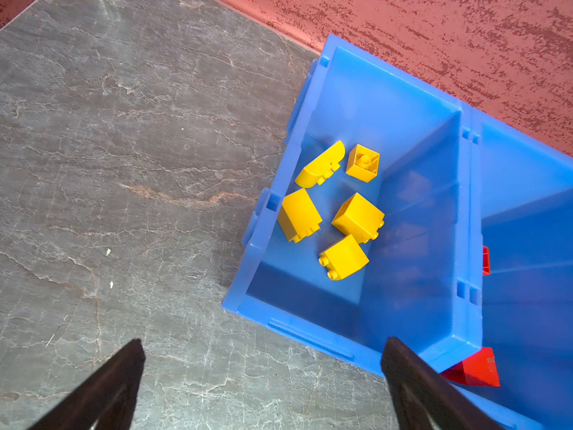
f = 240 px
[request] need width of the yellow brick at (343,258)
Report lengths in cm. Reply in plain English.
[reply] About 4.0 centimeters.
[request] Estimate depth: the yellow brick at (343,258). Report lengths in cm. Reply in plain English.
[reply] Looks like 24.9 centimeters.
